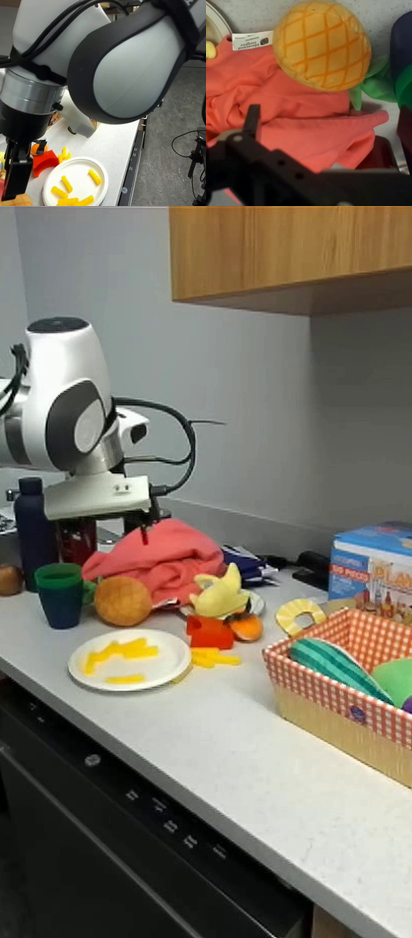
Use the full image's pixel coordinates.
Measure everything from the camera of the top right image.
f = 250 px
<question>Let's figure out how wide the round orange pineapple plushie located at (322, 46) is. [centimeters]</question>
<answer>9.4 cm</answer>
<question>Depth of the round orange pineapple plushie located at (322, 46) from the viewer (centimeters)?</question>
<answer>22.4 cm</answer>
